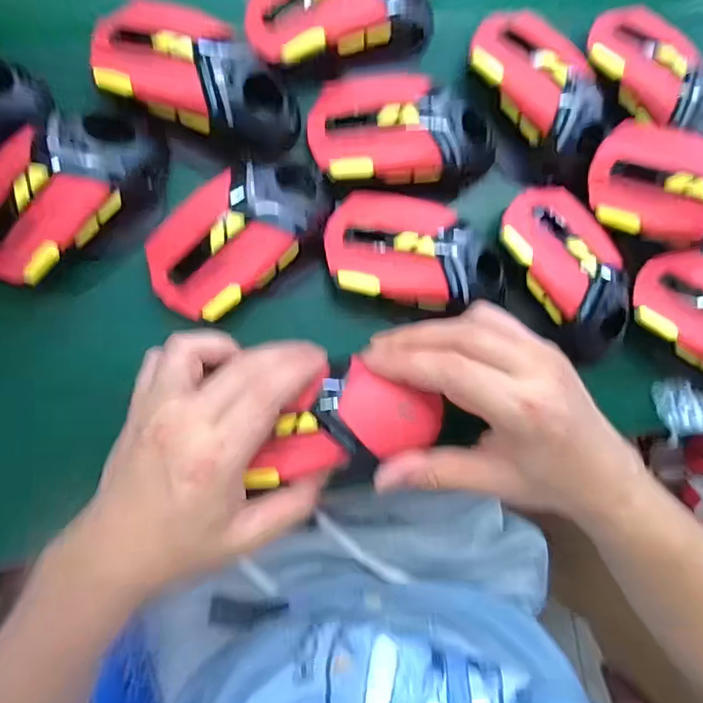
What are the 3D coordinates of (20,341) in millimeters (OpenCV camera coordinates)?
(-262, -8, 385)

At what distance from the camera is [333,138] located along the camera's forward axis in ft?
0.964

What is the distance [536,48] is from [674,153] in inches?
4.28

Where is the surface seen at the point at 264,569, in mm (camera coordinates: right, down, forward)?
(-72, 181, 403)

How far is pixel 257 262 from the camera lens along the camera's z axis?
10.87 inches

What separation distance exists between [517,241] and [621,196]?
0.074 metres

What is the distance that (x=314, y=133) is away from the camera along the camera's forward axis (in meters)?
0.295

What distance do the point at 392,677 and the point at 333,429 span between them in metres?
0.172

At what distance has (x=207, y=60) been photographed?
0.261 meters

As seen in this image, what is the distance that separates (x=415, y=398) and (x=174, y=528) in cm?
13.6

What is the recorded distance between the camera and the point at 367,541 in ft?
1.283

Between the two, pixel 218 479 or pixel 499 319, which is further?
pixel 499 319

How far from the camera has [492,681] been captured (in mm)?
303

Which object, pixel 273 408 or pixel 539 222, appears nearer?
pixel 273 408

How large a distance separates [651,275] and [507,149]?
12.7cm

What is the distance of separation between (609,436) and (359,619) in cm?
20.6

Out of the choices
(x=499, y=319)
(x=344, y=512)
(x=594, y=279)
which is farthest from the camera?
(x=344, y=512)

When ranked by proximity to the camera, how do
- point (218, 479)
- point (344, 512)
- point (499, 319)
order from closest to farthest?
point (218, 479) → point (499, 319) → point (344, 512)

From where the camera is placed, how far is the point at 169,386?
0.261 m

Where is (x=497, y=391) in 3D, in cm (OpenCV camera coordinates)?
(7.1, 1.9, 23.5)

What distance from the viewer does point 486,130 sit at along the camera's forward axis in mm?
309

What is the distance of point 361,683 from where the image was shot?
0.310 m

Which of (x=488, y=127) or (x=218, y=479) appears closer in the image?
(x=218, y=479)
